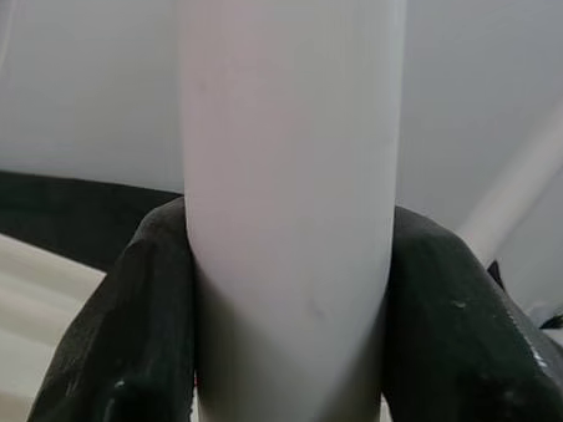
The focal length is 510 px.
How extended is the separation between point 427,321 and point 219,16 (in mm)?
46

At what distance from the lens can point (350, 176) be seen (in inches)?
2.59

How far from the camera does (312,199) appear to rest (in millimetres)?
65

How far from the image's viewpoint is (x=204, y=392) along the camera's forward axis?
7.7cm

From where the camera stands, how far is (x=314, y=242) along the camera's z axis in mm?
65

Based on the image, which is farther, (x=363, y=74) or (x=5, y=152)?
(x=5, y=152)

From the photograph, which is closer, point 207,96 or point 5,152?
point 207,96

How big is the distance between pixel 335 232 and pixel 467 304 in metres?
0.02

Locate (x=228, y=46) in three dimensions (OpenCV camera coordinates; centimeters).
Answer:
(-0.7, -2.1, 6.3)

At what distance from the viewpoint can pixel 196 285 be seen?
7.2 cm

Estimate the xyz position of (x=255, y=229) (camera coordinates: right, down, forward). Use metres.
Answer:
(-0.003, 0.002, 0.066)

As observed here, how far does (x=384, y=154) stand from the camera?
69mm

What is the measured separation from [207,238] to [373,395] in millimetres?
34

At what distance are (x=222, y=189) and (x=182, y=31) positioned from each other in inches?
0.91

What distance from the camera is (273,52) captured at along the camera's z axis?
6.1cm

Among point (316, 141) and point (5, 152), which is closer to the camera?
point (316, 141)

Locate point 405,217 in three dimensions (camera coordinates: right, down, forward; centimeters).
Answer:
(1.8, 0.1, 7.7)

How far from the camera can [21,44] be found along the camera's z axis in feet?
1.42

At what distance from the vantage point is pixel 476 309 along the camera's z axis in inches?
2.42

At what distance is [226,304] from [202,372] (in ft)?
0.05
